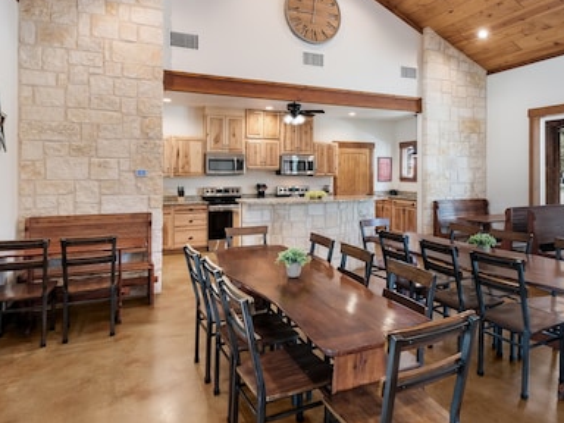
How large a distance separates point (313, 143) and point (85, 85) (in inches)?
169

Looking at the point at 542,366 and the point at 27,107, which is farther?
the point at 27,107

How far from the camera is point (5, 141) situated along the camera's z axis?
13.7 feet

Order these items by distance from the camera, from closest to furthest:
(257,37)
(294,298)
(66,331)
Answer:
(294,298)
(66,331)
(257,37)

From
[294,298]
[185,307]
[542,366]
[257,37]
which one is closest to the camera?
[294,298]

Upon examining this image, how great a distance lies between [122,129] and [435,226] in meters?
4.65

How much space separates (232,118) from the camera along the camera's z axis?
24.5 feet

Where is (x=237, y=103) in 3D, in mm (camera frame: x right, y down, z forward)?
(-640, -1624, 6513)

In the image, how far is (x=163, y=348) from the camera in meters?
3.73

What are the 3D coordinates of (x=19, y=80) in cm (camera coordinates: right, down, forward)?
(-254, -131, 455)

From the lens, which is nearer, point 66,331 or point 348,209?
point 66,331

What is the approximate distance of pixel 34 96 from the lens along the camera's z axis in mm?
4593

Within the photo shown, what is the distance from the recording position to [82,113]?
475cm

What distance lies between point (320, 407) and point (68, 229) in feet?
10.6

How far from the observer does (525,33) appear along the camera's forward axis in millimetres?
5523

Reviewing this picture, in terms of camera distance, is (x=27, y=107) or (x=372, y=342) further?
(x=27, y=107)

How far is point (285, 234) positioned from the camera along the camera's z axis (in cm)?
639

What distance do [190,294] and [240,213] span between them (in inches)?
74.5

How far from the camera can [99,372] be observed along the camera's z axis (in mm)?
3369

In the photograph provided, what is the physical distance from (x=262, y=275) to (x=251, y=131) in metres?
5.00

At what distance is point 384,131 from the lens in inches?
359

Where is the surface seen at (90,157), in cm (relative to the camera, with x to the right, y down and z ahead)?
(-197, -58, 482)

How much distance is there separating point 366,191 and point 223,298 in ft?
23.6
